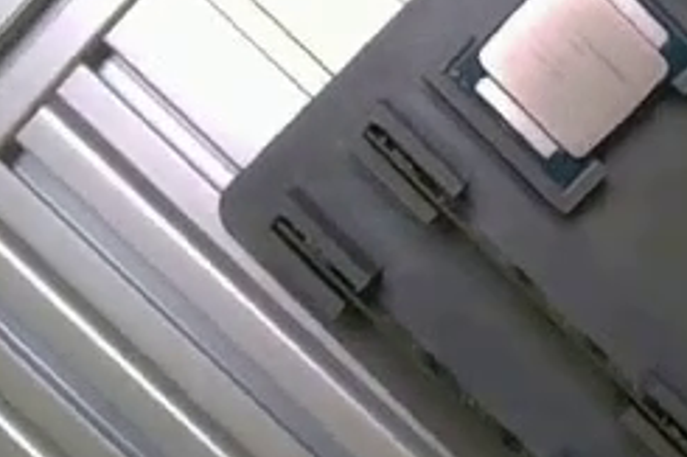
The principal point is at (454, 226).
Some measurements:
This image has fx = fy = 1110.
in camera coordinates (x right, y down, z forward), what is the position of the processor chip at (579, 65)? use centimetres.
3.4, -4.4, 30.4
